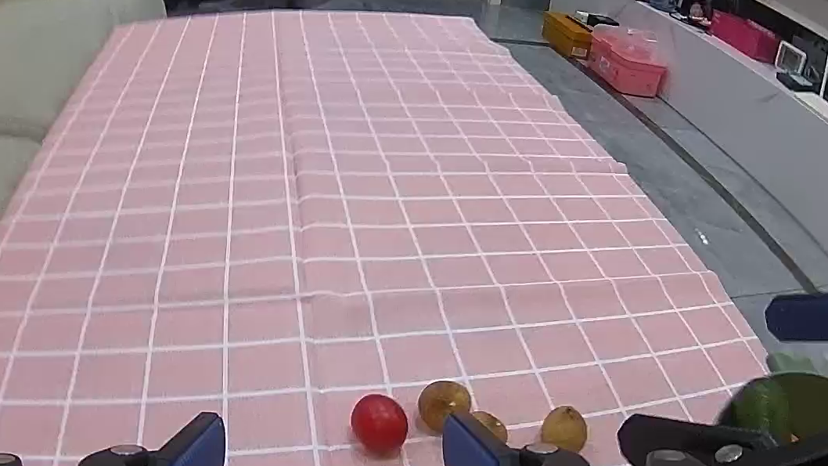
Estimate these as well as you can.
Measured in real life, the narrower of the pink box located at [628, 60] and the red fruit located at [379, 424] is the red fruit.
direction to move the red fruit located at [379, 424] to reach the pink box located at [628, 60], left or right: right
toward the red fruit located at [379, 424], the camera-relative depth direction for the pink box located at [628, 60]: closer
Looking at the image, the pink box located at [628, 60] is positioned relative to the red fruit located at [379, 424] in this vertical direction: up.
